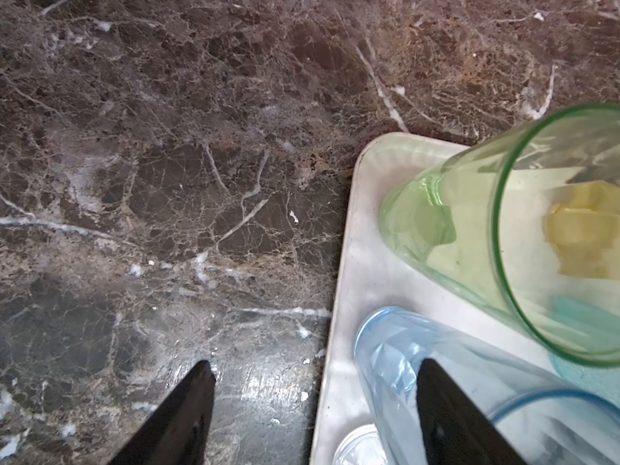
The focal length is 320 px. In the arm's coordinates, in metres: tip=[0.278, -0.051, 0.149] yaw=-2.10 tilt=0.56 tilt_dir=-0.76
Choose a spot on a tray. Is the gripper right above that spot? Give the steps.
Tray: pixel (376, 282)
Spot straight below the gripper: (282, 286)
Offset right in the image ≈ 0.070 m
Offset up in the image ≈ 0.001 m
Image right, in the arm's axes = (cos(yaw), sin(yaw)) = (cos(-2.10), sin(-2.10)) = (-0.505, -0.863)
Image up, in the arm's axes = (-sin(yaw), cos(yaw)) = (0.863, -0.505)
Move = offset right × image right + offset up × image up = 0.070 × (-0.505, -0.863) + 0.001 × (0.863, -0.505) = (-0.034, -0.061) m
New position = tip + move = (0.278, -0.051) + (-0.034, -0.061) = (0.244, -0.112) m
Length of the move = √((-0.034)² + (-0.061)²) = 0.070 m
Lined up (within 0.02 m)? 0.070 ≥ 0.02, so no
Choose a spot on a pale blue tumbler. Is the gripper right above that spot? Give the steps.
Pale blue tumbler: pixel (603, 458)
Spot straight below the gripper: (282, 286)
Offset right in the image ≈ 0.114 m
Offset up in the image ≈ -0.040 m
Image right, in the arm's axes = (cos(yaw), sin(yaw)) = (cos(-2.10), sin(-2.10)) = (-0.505, -0.863)
Image up, in the arm's axes = (-sin(yaw), cos(yaw)) = (0.863, -0.505)
Move = offset right × image right + offset up × image up = 0.114 × (-0.505, -0.863) + (-0.040) × (0.863, -0.505) = (-0.092, -0.078) m
New position = tip + move = (0.278, -0.051) + (-0.092, -0.078) = (0.186, -0.129) m
Length of the move = √((-0.092)² + (-0.078)²) = 0.121 m
Lined up (within 0.02 m)? 0.121 ≥ 0.02, so no
